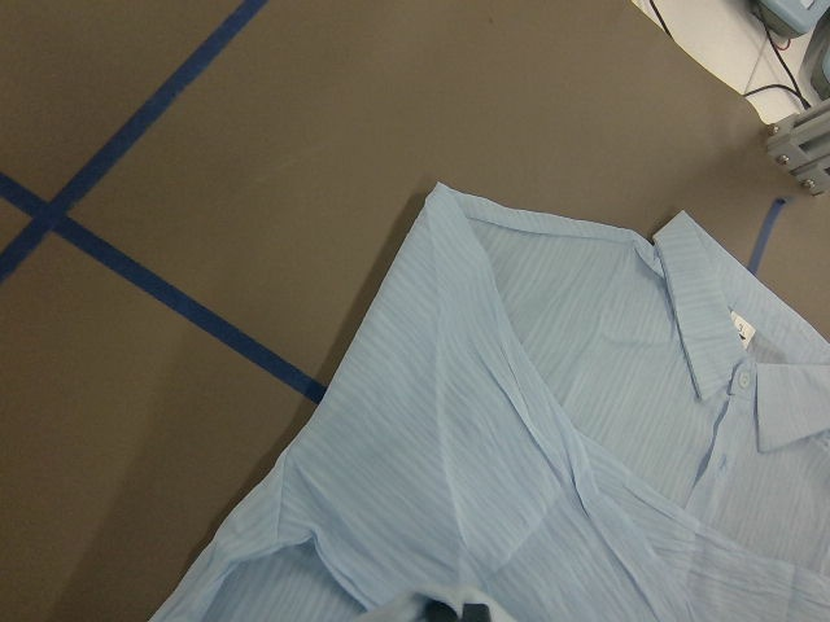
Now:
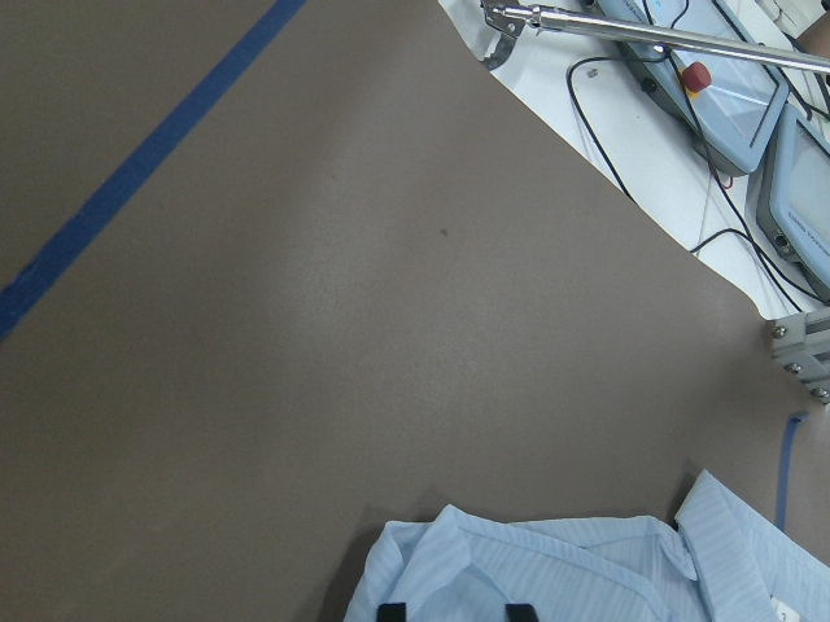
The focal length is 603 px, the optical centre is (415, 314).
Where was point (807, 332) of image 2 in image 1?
[794, 126]
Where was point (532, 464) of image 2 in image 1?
[541, 175]
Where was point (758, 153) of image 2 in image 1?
[815, 15]
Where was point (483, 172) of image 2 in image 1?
out of view
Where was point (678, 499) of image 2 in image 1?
[658, 226]
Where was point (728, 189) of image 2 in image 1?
[782, 51]
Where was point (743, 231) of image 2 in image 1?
[793, 87]
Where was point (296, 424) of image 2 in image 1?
[383, 115]
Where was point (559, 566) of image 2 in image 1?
[552, 235]
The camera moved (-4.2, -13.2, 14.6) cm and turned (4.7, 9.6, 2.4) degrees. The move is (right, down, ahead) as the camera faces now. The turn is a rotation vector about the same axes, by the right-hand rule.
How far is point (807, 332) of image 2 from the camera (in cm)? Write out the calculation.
Same point in image 1: (794, 126)
Lens distortion: small
Without the rotation = (794, 126) rotated by (-4.7, -9.6, -2.4) degrees = (653, 180)
Parallax in x = 653 − 807 = -154 px
Pixels from centre = 653 − 415 = 238 px
Depth = (focal length × move right − pixels from centre × move ahead) / parallax = (603 × (-4.2) − 238 × 14.6) / (-154) = (-2532.6 − 3474.8) / (-154) = -6007.4 / (-154) = 39.0 cm
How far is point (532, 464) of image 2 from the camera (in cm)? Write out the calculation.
Same point in image 1: (541, 175)
Lens distortion: small
Without the rotation = (541, 175) rotated by (-4.7, -9.6, -2.4) degrees = (432, 226)
Parallax in y = 226 − 464 = -238 px
Pixels from centre = 226 − 314 = -88 px
Depth = (focal length × move down − pixels from centre × move ahead) / parallax = (603 × (-13.2) − (-88) × 14.6) / (-238) = (-7959.6 − (-1284.8)) / (-238) = -6674.8 / (-238) = 28.0 cm
